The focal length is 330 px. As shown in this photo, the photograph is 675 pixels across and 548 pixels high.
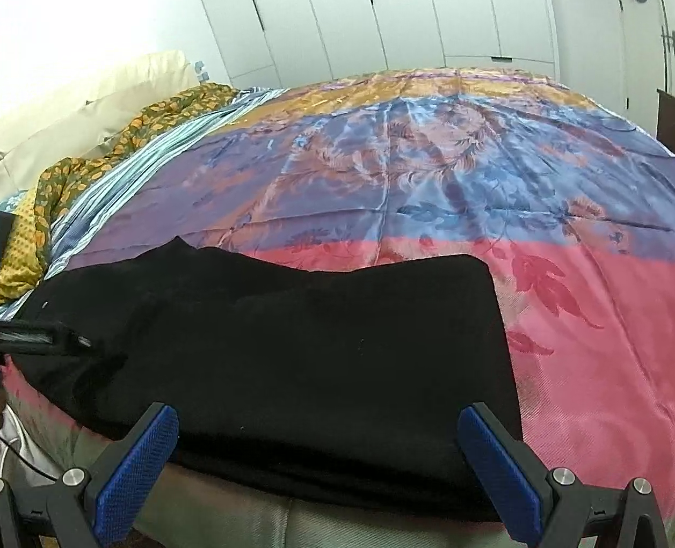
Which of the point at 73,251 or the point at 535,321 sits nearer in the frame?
the point at 535,321

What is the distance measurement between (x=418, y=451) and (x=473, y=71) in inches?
61.24

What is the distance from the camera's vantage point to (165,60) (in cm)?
129.8

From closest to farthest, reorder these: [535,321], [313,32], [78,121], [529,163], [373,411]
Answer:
[373,411] → [535,321] → [529,163] → [78,121] → [313,32]

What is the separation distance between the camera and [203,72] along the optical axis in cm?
185.4

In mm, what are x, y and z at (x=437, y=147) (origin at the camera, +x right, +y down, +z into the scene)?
(165, -210, 500)

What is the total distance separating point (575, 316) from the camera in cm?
20.5

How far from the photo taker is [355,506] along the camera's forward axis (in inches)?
4.73

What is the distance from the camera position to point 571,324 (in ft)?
0.653

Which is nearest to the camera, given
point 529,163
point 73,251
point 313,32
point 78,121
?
point 529,163

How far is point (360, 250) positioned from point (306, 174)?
9.47 inches

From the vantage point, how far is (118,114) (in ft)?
3.455

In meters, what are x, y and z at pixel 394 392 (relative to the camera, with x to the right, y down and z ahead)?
(0.028, 0.056, 0.151)

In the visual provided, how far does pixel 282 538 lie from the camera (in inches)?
4.73

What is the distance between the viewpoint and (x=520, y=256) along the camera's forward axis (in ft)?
0.892

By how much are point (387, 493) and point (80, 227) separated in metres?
0.846

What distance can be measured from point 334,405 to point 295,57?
8.118 feet

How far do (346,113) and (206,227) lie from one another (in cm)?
51.4

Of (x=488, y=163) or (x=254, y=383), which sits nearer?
(x=254, y=383)

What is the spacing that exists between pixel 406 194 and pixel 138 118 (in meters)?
1.185

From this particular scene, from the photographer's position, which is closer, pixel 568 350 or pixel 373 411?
pixel 373 411

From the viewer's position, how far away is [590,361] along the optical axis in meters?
0.167

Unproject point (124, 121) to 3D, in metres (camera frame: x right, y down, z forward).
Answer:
(-0.884, -0.681, 1.085)
